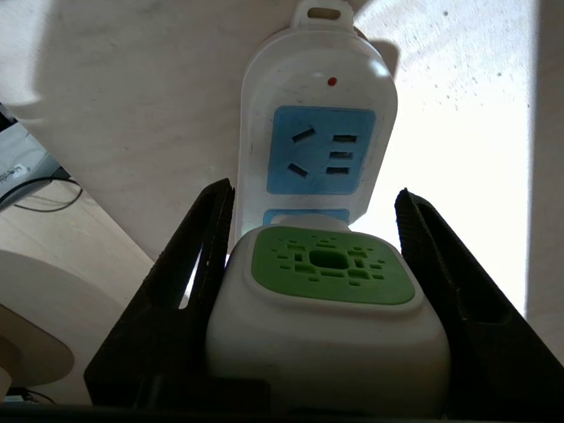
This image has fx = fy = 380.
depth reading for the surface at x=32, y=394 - 172.5 cm.
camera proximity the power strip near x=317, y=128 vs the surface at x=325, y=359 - The surface at x=325, y=359.
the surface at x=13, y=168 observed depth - 74.8 cm.
